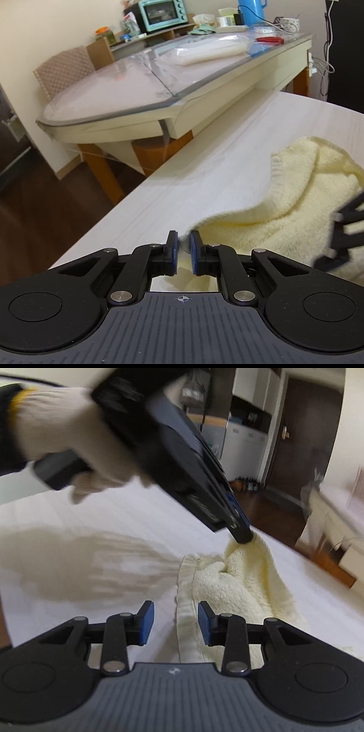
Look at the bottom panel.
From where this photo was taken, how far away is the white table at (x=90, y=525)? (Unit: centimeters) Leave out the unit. 30
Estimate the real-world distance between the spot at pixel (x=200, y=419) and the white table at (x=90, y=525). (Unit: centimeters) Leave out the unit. 243
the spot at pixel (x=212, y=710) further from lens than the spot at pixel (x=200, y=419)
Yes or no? No
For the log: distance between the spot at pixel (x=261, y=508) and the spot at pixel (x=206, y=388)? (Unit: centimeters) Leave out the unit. 161
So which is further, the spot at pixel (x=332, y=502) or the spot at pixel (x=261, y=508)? spot at pixel (x=261, y=508)
